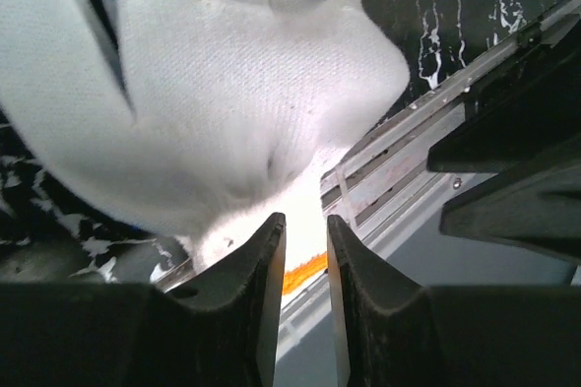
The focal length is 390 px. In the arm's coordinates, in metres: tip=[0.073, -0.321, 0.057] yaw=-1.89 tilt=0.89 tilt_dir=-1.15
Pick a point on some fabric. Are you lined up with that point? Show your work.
Fabric: at (257, 76)
Going straight down, the gripper lands at: (267, 203)
Offset right in the image ≈ -0.014 m
Offset up in the image ≈ 0.055 m
Image right, in the arm's axes = (cos(yaw), sin(yaw)) = (cos(-1.89), sin(-1.89)) = (-0.314, -0.949)
Image up, in the arm's axes = (-sin(yaw), cos(yaw)) = (0.949, -0.314)
Move = offset right × image right + offset up × image up = -0.014 × (-0.314, -0.949) + 0.055 × (0.949, -0.314) = (0.057, -0.004) m
Goal = tip + move = (0.073, -0.321) + (0.057, -0.004) = (0.130, -0.325) m
Distance to move = √(0.057² + (-0.004)²) = 0.057 m
Lined up (within 0.02 m)? 0.057 ≥ 0.02, so no
